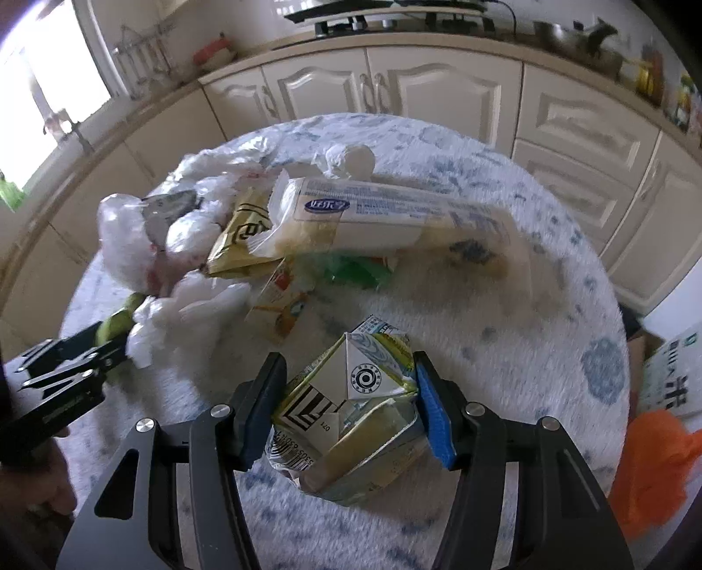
How far does the camera sit from the point at (157,123) (meters)? Number only.
=> 0.745
Could you check which is nearer to the camera, the point at (187,358) or the point at (410,156)?
=> point at (187,358)
how far apart the point at (410,156) and the point at (448,87)
I need it in meters. Number only.
=> 0.501
How far does the camera sit from the point at (261,390) (meters)? Number only.
=> 0.083
The point at (158,144) is how far from the camera (meters)? Number only.
=> 0.798
which one closer to camera, the point at (448,87) or the point at (223,90)?
=> point at (448,87)
how far is the point at (261,390) from the point at (223,90) in real life
I need it in meters. Number only.
=> 1.185
